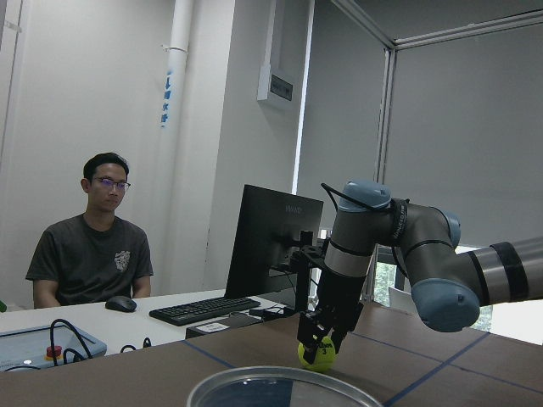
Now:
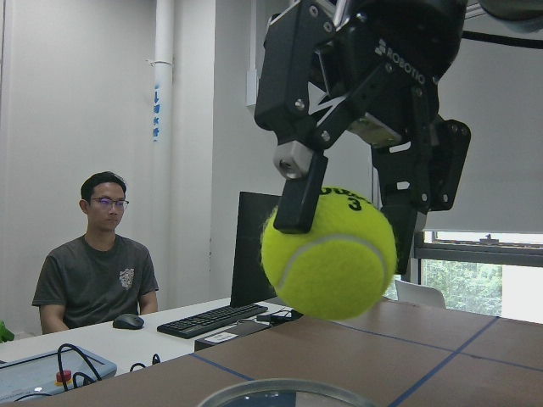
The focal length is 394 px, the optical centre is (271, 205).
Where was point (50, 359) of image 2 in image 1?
[42, 334]
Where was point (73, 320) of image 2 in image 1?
[65, 298]
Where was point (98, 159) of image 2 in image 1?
[104, 140]
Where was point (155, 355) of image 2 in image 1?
[146, 339]
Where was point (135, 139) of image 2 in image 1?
[142, 123]
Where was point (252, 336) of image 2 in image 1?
[244, 329]
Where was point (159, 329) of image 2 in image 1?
[151, 314]
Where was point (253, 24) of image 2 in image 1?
[271, 19]
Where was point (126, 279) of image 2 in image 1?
[122, 261]
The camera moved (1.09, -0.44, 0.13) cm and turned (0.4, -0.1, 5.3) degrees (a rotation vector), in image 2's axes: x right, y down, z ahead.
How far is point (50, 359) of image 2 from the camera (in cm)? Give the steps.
Same point in image 1: (42, 334)
Lens distortion: small
With the camera's turn undone = (42, 334) rotated by (-0.4, 0.1, -5.3) degrees = (55, 358)
Shift in x = 55 - 50 = 5 px, too small to triangulate
Estimated depth ≈ 93.9 cm
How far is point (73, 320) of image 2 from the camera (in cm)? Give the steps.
Same point in image 1: (65, 298)
Lens distortion: small
With the camera's turn undone = (65, 298) rotated by (-0.4, 0.1, -5.3) degrees = (75, 319)
Shift in x = 75 - 73 = 2 px, too small to triangulate
Estimated depth ≈ 155.8 cm
